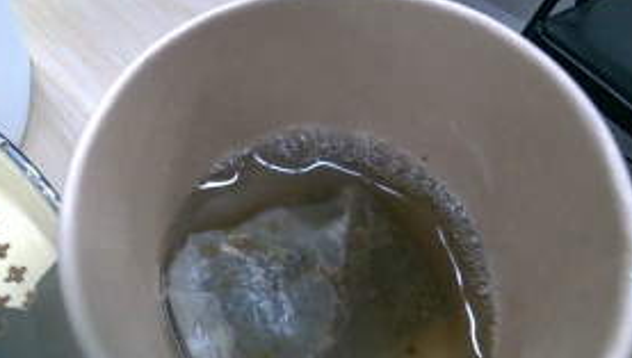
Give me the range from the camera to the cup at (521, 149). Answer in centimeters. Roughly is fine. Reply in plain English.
10 cm from the camera.
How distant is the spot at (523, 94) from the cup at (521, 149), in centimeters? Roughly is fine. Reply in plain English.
Close to 1 cm.
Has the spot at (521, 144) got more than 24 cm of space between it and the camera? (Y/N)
N
